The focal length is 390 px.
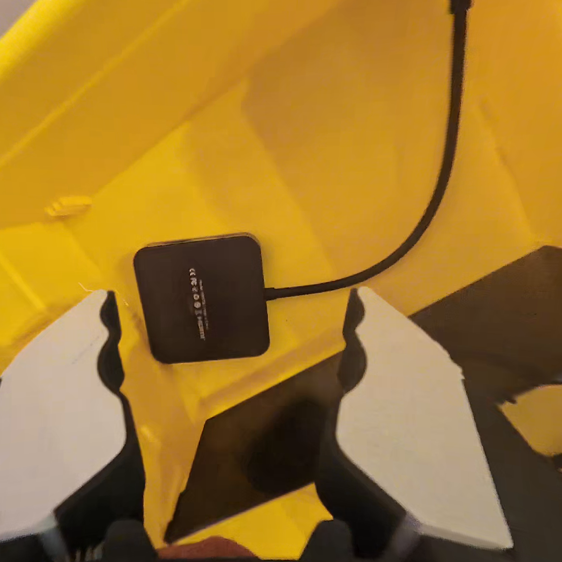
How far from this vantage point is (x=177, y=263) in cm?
18.0

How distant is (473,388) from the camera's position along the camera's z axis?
8.8cm

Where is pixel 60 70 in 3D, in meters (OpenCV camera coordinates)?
(-0.052, -0.048, 0.089)

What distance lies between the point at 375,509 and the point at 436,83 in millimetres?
168

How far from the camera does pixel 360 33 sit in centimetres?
17.0

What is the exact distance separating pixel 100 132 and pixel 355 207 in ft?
0.363

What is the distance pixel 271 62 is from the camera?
0.564 feet

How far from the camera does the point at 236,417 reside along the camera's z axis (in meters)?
0.195

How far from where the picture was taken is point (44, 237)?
0.543ft

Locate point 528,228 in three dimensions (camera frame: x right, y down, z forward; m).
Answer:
(0.106, -0.021, 0.192)

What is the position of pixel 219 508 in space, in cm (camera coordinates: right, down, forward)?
(-2.5, 8.9, 14.1)

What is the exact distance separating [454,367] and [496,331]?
0.238 feet

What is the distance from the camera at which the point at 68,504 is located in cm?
5.5

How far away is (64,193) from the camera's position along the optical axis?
157mm

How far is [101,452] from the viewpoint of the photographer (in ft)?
0.210

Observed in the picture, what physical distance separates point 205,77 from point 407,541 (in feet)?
0.500
